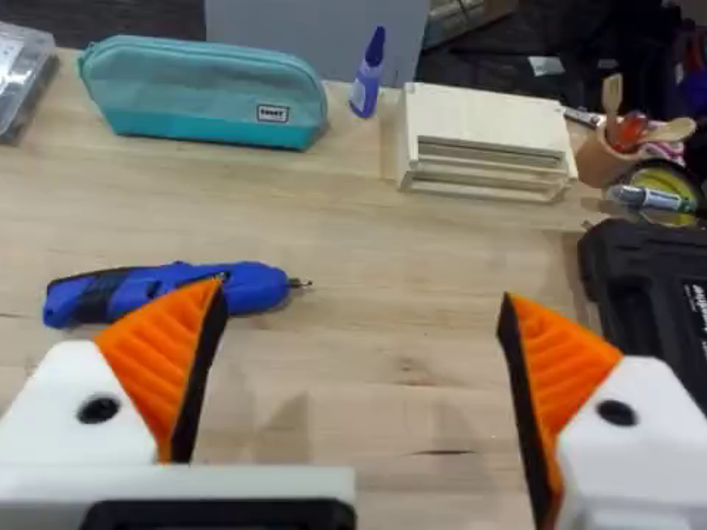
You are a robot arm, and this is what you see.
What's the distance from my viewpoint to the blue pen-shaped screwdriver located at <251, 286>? That's 48.1 centimetres.
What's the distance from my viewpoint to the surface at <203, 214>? That's 54.9 centimetres.
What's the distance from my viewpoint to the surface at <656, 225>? That's 56.2 centimetres.
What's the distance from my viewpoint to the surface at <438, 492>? That's 47.3 centimetres.
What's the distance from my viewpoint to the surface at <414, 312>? That's 54.3 centimetres.
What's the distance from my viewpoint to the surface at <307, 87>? That's 55.7 centimetres.
